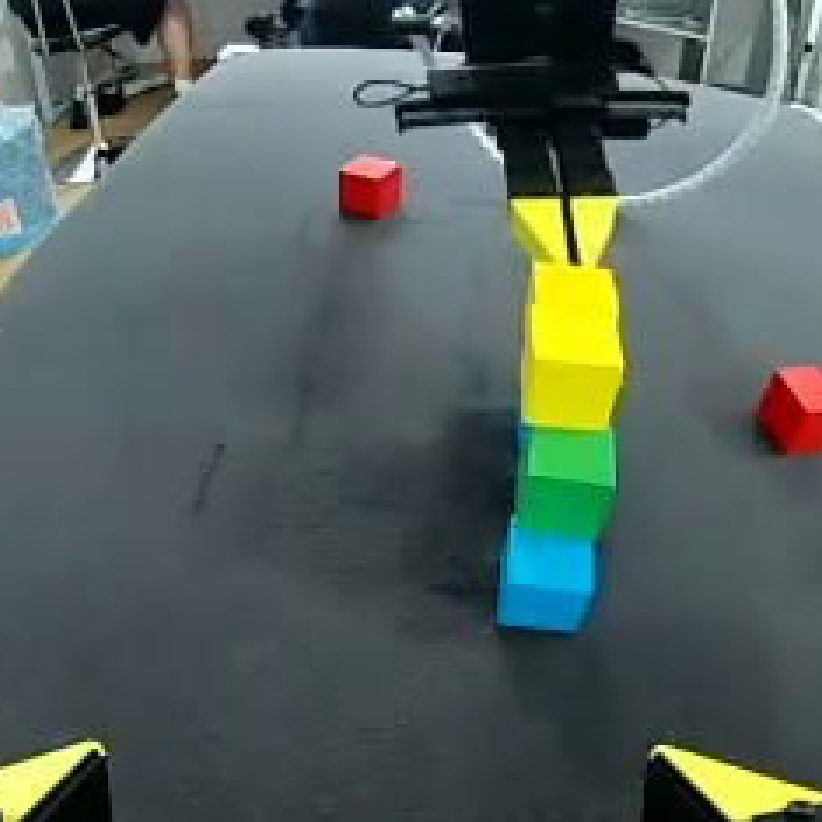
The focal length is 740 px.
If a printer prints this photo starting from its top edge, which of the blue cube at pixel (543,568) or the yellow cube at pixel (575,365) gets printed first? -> the yellow cube
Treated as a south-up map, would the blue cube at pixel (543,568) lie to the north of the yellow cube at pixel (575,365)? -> yes
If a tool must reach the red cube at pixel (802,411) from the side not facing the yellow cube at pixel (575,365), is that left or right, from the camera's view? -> right
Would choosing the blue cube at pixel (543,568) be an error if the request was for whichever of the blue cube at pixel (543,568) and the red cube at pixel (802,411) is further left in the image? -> no
